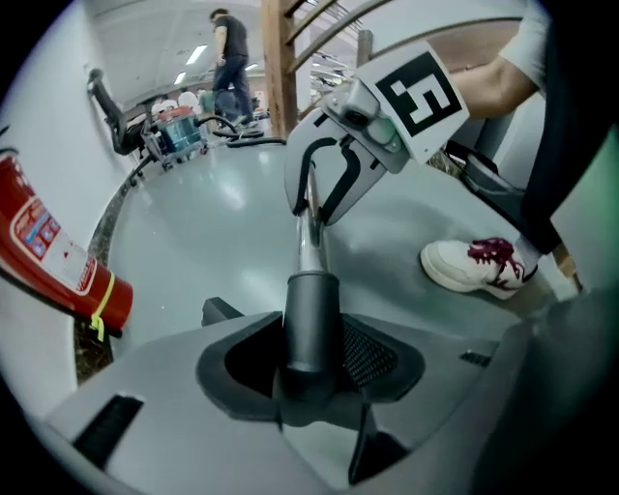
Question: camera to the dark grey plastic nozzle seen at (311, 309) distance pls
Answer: 0.093 m

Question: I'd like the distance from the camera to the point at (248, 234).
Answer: 0.324 m

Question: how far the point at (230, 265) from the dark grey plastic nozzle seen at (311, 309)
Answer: 0.240 m

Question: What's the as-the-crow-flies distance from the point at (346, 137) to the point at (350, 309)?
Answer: 0.231 m

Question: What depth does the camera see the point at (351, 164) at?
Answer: 0.152 m

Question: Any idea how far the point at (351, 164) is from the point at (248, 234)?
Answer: 0.265 m

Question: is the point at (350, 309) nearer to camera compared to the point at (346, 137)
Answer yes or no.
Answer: no

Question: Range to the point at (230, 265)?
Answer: 0.272 m

